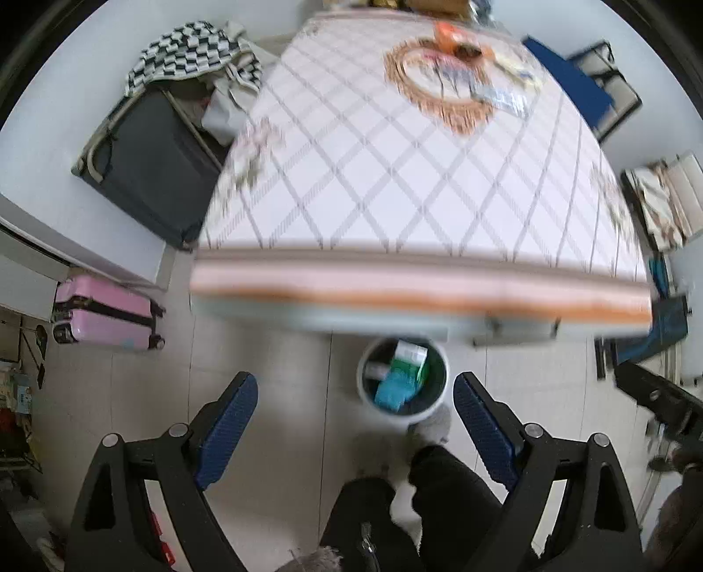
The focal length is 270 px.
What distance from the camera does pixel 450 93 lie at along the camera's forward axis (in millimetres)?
342

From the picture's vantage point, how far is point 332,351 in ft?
3.096

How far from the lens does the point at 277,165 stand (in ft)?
0.996

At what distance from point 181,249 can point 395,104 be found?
1.134 meters

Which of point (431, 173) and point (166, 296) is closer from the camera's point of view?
point (431, 173)

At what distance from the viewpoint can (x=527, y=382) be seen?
897 millimetres

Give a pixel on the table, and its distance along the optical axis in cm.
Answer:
(395, 185), 28.7 cm

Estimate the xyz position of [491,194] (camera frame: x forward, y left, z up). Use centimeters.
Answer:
(28.2, -16.4, 12.4)

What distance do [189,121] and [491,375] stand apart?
153.6 centimetres

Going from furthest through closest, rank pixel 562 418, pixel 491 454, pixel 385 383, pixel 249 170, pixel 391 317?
1. pixel 562 418
2. pixel 385 383
3. pixel 249 170
4. pixel 391 317
5. pixel 491 454

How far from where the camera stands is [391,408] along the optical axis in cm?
68.2

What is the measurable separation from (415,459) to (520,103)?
100.0cm

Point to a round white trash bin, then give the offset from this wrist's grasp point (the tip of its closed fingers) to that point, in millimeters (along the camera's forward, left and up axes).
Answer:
[403,378], offset (578, -128, -189)

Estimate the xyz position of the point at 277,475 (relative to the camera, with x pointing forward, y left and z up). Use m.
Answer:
(0.817, 0.299, -0.671)

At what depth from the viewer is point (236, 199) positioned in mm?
293

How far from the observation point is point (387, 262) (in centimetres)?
26.5

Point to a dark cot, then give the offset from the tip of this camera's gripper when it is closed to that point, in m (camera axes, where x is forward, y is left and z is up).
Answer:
(145, 162), offset (0.506, 0.741, 0.506)

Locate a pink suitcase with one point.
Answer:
(105, 317)

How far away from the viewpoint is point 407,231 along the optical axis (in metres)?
0.272

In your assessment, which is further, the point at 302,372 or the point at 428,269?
the point at 302,372

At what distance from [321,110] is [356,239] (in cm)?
23.5
